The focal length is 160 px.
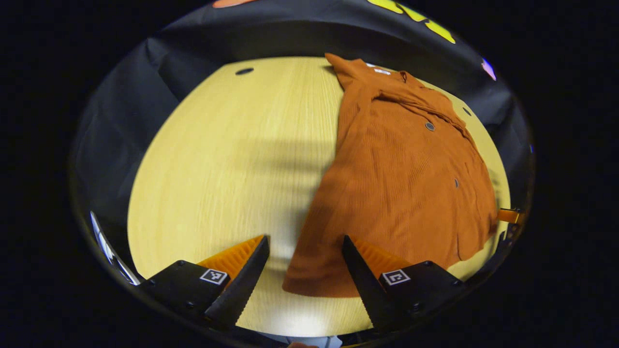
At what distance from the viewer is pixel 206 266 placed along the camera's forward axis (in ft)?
0.23

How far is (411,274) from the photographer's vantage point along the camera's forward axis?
0.06 meters

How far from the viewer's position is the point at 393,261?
8.3cm

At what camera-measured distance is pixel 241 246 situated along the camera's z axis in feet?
0.36

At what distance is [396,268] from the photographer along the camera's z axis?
75mm

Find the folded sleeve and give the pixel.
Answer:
[416, 101]

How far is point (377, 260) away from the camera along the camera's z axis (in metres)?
0.09

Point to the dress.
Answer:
(401, 183)
